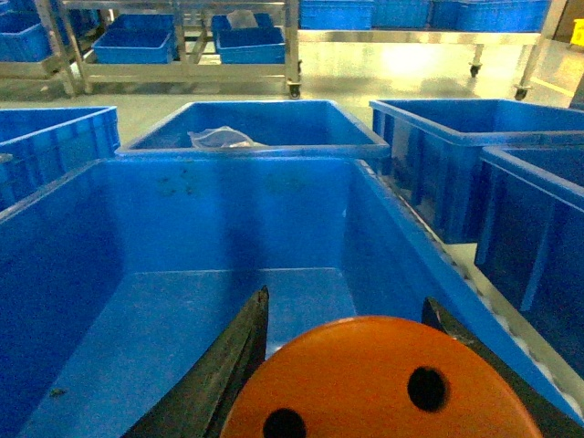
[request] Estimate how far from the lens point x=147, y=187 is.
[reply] Looking through the camera, point x=147, y=187 is about 44.6 centimeters away.
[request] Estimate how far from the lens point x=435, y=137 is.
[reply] Looking through the camera, point x=435, y=137 is about 56.8 centimeters away.
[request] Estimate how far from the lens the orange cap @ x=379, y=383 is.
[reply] Looking through the camera, the orange cap @ x=379, y=383 is about 5.7 centimeters away.
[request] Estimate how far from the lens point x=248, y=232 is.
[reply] Looking through the camera, point x=248, y=232 is about 47.9 centimeters away.
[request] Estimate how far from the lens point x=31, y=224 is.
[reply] Looking through the camera, point x=31, y=224 is about 31.2 centimeters away.
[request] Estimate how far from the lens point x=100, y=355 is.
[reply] Looking through the camera, point x=100, y=355 is about 37.5 centimeters away.
